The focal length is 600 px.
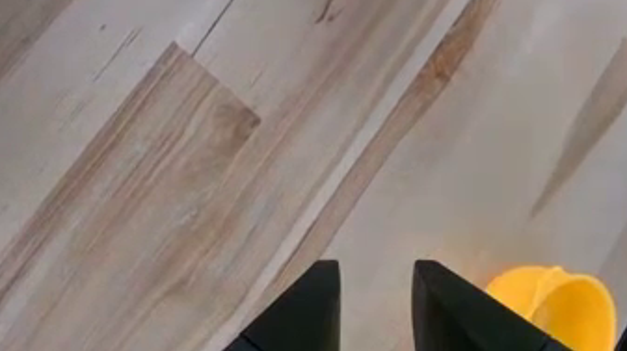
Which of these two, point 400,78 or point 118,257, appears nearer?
point 118,257

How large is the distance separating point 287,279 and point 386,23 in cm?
11.4

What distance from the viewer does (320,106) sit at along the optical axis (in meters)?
0.242

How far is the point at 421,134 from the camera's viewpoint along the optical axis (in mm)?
269

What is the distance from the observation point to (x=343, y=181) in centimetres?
25.2

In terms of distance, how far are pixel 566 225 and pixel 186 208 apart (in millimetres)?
212

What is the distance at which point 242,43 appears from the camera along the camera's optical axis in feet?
0.730

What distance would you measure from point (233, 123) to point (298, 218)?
0.156 feet

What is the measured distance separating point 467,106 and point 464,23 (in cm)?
3.8

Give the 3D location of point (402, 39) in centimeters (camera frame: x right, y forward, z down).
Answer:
(3.8, 25.6, -5.8)

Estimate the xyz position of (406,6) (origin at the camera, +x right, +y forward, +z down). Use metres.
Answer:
(0.039, 0.255, -0.072)

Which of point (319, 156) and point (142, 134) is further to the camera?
point (319, 156)

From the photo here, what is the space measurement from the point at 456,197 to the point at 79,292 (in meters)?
0.169

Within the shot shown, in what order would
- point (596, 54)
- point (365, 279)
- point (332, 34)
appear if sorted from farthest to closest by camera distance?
1. point (596, 54)
2. point (365, 279)
3. point (332, 34)

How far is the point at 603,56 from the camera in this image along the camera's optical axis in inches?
12.63

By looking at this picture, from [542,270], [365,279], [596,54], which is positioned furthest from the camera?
[596,54]

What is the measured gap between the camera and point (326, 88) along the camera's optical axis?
24.2cm

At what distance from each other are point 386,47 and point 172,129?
0.317ft

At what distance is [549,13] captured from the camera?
0.973 ft

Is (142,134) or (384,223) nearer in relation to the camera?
(142,134)

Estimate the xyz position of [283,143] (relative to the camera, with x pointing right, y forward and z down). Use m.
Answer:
(-0.012, 0.236, -0.012)

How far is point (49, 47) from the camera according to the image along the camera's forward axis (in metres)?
0.192

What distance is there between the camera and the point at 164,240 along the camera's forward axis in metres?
0.219
